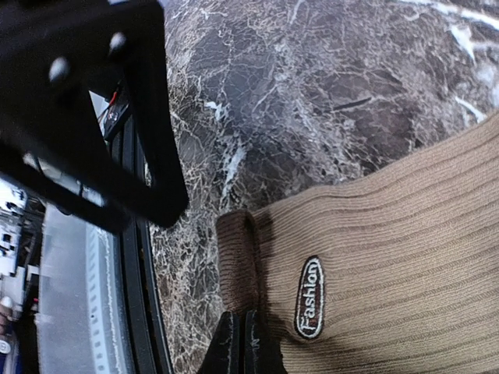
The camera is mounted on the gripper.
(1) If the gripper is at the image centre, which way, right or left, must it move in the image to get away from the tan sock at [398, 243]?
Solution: left
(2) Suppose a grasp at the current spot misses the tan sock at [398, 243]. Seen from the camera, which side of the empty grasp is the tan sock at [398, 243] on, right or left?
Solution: right
